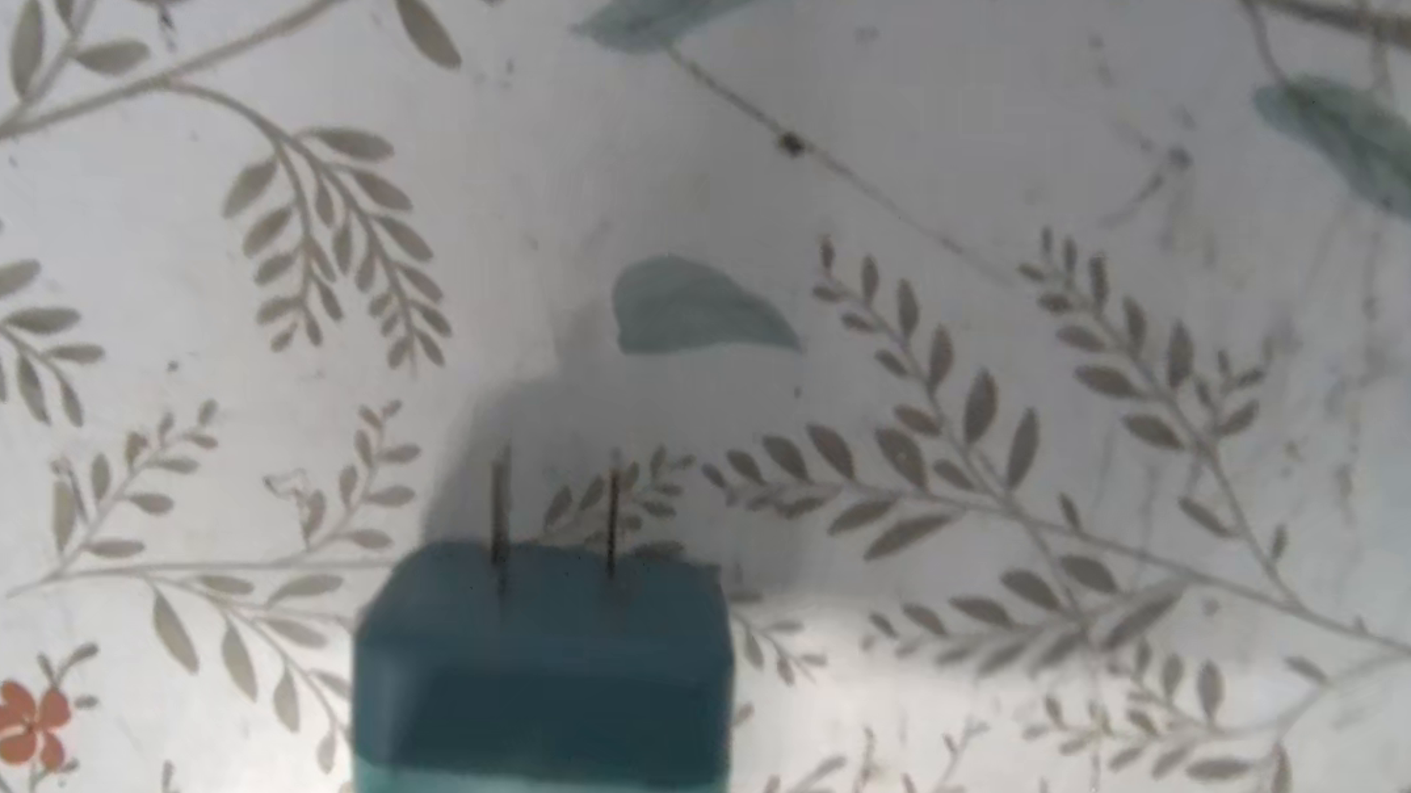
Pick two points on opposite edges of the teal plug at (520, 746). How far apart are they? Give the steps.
Physical size ≈ 3.9 cm
Edge pixels: (350, 734), (730, 763)
Apparent size = sqrt((730 - 350)^2 + (763 - 734)^2) = 381 px
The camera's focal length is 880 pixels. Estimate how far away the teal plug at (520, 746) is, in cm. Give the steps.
Depth = focal length * physical size / apparent size = 880 * 3.9 / 381 = 9.0 cm
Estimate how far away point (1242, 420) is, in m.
0.11
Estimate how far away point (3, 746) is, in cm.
12.3
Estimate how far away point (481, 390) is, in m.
0.11
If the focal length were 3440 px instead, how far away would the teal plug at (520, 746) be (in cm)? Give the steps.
Depth = focal length * physical size / apparent size = 3440 * 3.9 / 381 = 35.2 cm
